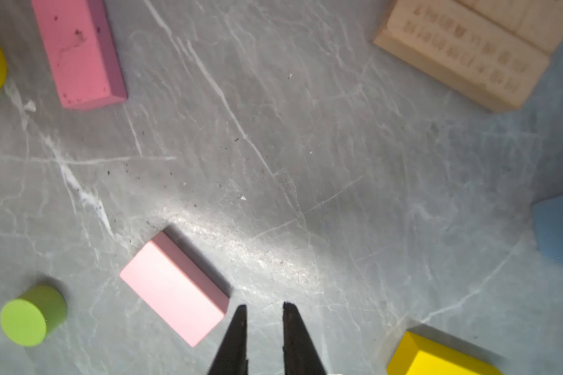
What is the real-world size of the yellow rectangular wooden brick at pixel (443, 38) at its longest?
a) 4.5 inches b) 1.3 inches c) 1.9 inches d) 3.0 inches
d)

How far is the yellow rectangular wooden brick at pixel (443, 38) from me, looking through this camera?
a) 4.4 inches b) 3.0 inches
a)

